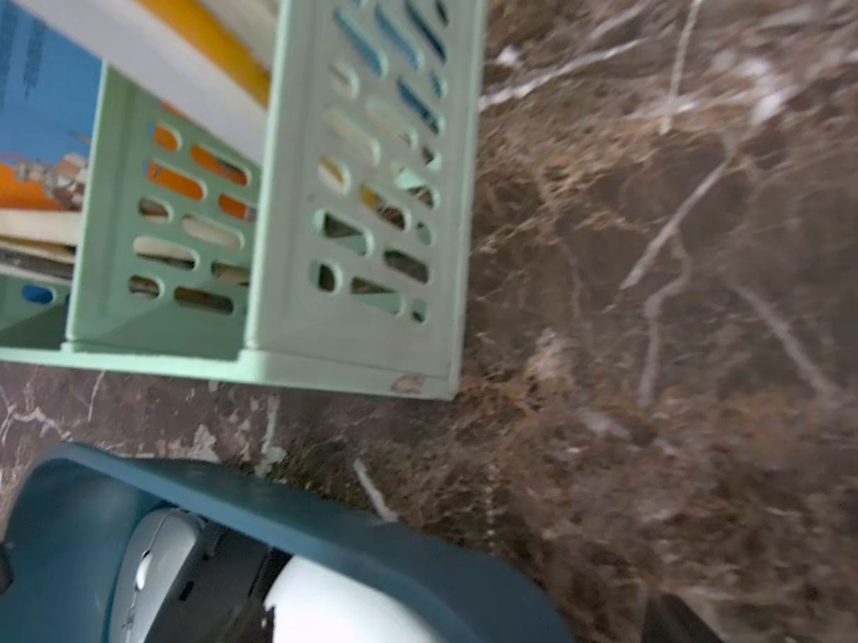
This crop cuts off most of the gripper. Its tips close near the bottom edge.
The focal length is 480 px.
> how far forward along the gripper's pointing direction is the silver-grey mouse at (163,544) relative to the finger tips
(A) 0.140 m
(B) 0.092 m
(B)
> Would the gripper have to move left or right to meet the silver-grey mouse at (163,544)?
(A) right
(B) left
(B)
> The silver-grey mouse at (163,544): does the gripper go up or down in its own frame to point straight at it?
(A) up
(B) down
(B)
